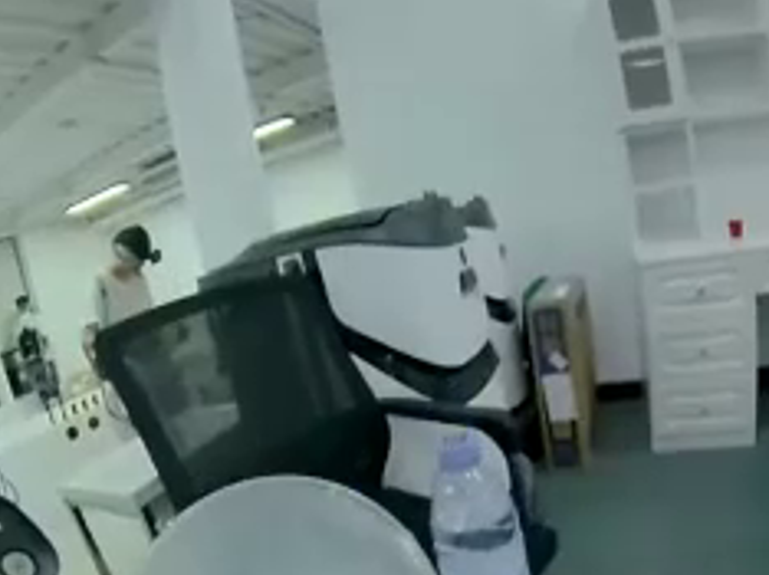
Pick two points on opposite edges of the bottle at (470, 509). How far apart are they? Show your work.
True span ≈ 5.9 cm
Edge pixels: (432, 509), (514, 509)
Span in pixels = 514 − 432 = 82 px
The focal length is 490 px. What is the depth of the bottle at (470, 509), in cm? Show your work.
Distance from the camera = focal length × true span ÷ span in pixels = 490 × 5.9 ÷ 82 = 35.3 cm
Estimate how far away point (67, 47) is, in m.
2.214
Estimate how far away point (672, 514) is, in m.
1.416
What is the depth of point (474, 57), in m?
2.085
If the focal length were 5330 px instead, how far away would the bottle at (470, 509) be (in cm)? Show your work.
Distance from the camera = focal length × true span ÷ span in pixels = 5330 × 5.9 ÷ 82 = 383.5 cm
